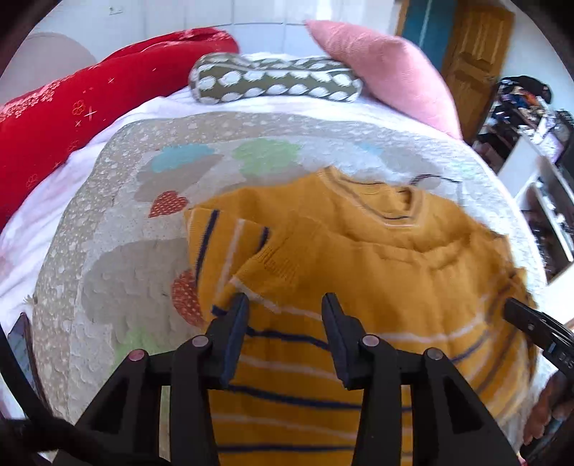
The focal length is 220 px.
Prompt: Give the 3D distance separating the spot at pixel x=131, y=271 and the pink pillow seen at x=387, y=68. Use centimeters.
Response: 51

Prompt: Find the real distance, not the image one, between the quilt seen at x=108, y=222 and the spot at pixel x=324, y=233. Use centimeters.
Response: 24

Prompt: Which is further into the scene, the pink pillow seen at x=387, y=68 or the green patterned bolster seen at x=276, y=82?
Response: green patterned bolster

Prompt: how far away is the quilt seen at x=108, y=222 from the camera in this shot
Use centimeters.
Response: 20

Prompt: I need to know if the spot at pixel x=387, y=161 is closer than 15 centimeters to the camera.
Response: no

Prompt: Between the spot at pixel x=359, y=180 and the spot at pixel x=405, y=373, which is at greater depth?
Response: spot at pixel x=359, y=180

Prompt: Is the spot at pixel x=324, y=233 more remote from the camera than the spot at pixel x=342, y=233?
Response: no

